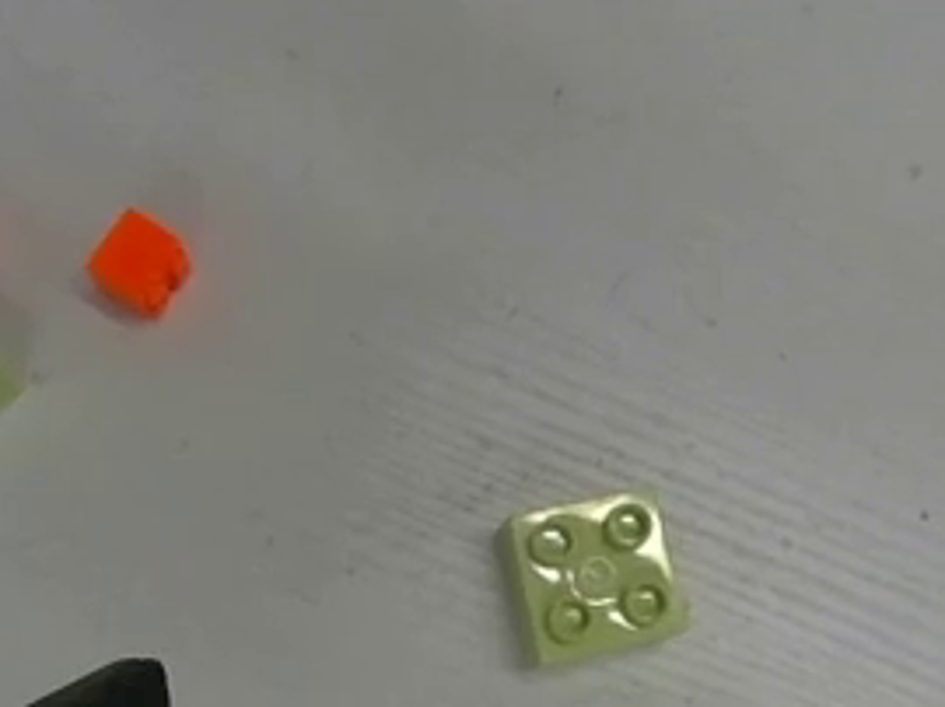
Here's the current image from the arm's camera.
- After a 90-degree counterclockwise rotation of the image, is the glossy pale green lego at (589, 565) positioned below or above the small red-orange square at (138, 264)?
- Above
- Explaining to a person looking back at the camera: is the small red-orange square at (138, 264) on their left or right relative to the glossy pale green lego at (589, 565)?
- Right
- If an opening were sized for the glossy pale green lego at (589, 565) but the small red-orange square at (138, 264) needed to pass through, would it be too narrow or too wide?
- Too wide
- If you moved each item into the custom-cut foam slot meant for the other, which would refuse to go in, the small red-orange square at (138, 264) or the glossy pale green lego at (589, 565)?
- The glossy pale green lego
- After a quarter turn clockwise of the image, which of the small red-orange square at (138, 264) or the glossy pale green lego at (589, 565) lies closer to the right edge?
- The small red-orange square
